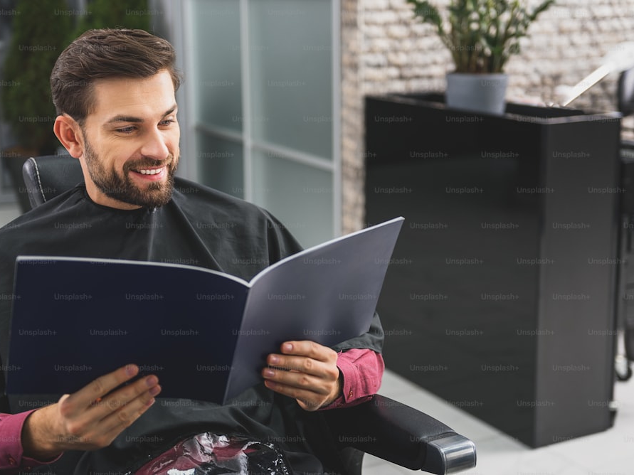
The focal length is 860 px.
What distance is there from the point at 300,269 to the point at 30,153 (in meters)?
5.00

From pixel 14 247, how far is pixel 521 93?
2.81 m

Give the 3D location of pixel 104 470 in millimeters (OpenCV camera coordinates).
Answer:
(-381, 417, 1532)

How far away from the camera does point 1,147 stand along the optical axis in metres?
6.60

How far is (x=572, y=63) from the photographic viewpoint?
13.2 feet

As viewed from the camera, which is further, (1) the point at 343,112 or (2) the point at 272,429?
(1) the point at 343,112

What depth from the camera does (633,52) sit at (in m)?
3.86

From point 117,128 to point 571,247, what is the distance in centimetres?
172

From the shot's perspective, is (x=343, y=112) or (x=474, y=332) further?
(x=343, y=112)

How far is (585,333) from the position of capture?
2.87 m

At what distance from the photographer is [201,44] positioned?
5.23m

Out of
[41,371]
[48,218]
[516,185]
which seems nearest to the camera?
[41,371]

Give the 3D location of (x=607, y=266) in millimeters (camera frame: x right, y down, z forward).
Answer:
(977, 97, 2871)

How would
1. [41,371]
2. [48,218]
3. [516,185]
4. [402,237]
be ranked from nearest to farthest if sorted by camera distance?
1. [41,371]
2. [48,218]
3. [516,185]
4. [402,237]

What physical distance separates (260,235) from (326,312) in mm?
427

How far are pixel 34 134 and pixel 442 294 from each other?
3720 mm

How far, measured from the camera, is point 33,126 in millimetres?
5848

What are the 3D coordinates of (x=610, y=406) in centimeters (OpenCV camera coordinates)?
(104, 60, 301)

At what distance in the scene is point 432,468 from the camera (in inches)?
55.4

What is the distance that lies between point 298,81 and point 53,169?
239cm

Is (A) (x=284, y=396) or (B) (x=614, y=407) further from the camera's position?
(B) (x=614, y=407)

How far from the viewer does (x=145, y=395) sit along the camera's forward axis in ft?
4.23

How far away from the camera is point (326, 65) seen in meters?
3.84
